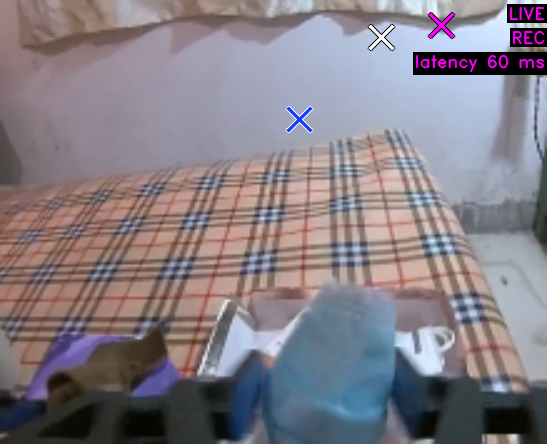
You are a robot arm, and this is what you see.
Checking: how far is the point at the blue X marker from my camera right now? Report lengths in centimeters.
108.1 centimetres
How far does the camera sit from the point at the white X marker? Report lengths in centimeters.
94.1 centimetres
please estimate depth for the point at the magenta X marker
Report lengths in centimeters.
89.7 centimetres
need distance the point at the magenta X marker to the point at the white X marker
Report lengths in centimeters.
15.1 centimetres
